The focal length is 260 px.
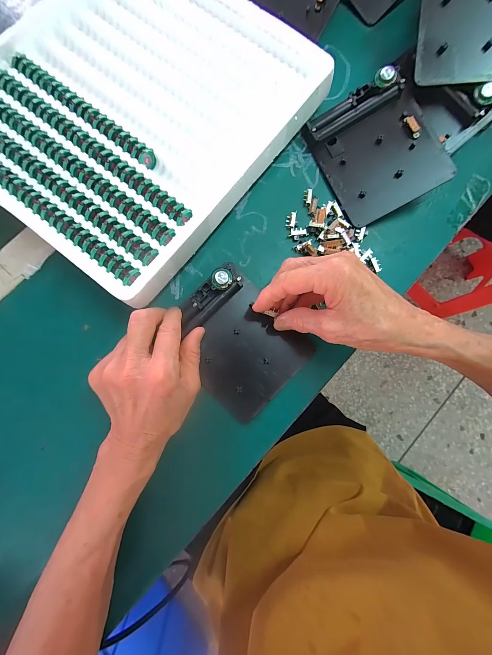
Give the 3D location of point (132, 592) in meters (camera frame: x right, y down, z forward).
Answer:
(-0.105, 0.244, 0.236)

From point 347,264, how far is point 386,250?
13.9 cm

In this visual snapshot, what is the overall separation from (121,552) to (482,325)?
4.843ft

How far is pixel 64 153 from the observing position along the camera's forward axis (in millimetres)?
246

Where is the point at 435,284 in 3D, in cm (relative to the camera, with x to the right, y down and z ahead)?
(83.1, -19.0, 112.6)

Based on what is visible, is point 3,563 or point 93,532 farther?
point 3,563

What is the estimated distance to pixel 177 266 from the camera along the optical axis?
9.75 inches

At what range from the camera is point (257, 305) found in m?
0.228

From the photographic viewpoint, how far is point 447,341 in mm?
183

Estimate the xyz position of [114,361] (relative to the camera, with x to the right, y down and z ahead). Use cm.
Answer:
(-10.5, 2.7, 20.5)

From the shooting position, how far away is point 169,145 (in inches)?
10.53

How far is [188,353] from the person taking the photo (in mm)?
238

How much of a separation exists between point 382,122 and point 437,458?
123.5 cm

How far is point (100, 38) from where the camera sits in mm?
281

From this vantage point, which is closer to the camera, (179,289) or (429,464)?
(179,289)

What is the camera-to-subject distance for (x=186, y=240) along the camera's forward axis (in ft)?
0.749

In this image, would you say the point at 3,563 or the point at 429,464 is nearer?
the point at 3,563

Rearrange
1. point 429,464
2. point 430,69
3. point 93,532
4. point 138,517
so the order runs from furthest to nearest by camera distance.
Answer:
point 429,464 → point 430,69 → point 138,517 → point 93,532

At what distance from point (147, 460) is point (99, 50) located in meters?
0.428

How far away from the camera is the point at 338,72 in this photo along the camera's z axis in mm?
305

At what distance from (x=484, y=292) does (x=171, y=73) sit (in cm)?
97.4

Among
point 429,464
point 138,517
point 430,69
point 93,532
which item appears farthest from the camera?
point 429,464

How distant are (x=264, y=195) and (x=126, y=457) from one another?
290mm
